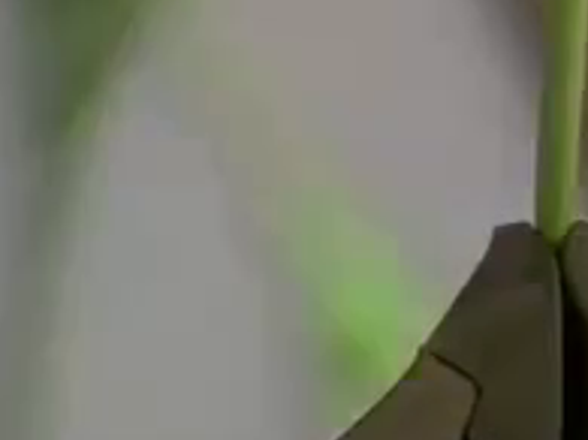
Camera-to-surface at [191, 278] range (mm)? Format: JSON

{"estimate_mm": 303}

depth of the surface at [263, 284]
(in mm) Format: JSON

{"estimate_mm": 313}

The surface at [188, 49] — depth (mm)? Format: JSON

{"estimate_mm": 320}

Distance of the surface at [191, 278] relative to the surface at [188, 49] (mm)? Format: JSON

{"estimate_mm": 74}

